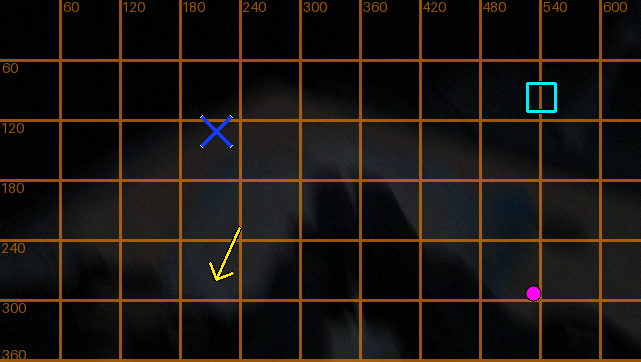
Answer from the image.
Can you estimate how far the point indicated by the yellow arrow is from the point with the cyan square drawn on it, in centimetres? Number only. 186.5
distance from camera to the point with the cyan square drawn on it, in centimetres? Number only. 165.1
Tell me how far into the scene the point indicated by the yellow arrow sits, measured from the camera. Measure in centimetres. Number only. 22.8
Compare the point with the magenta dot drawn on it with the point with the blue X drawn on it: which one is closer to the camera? point with the magenta dot drawn on it
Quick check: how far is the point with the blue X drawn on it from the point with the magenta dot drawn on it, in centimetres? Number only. 52.5
